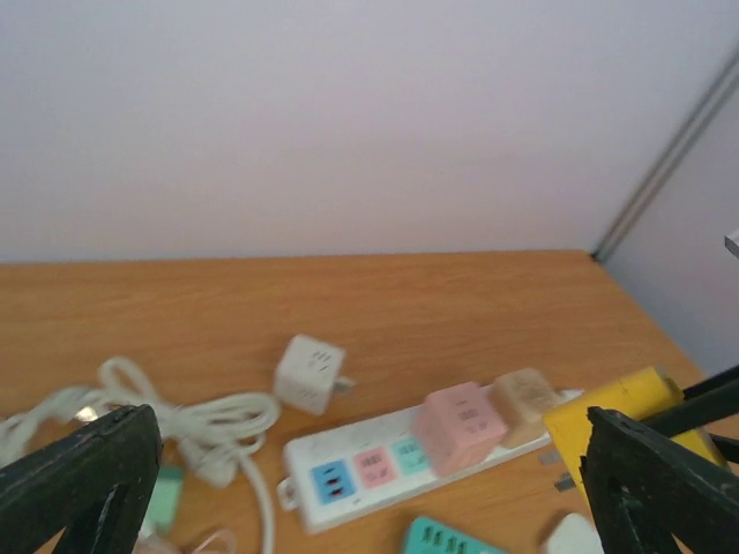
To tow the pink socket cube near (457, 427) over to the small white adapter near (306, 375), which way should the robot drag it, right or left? left
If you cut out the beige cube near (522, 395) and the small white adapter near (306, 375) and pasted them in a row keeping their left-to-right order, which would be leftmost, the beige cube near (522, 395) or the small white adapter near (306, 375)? the small white adapter
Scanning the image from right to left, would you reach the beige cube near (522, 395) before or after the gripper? before
